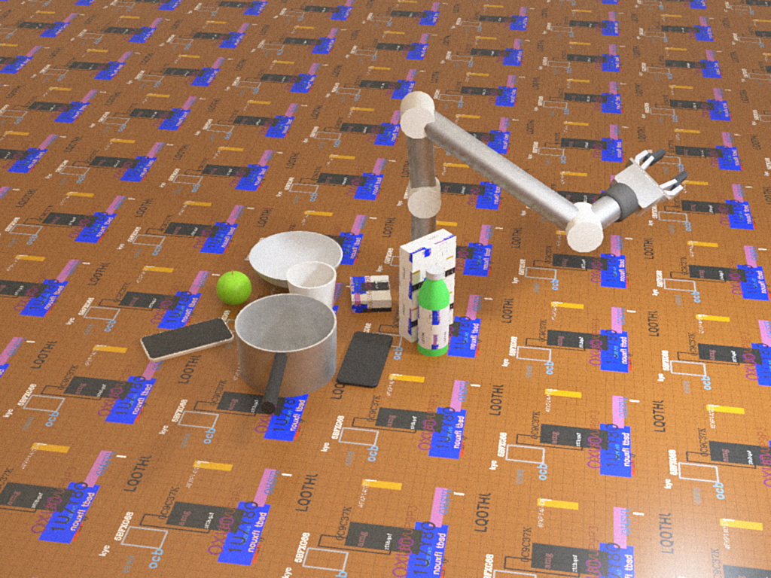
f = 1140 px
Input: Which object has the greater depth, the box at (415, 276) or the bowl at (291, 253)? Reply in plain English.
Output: The bowl is the more distant one.
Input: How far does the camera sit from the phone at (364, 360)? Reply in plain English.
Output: Close to 1.97 meters.
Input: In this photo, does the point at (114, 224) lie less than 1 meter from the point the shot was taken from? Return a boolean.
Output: False
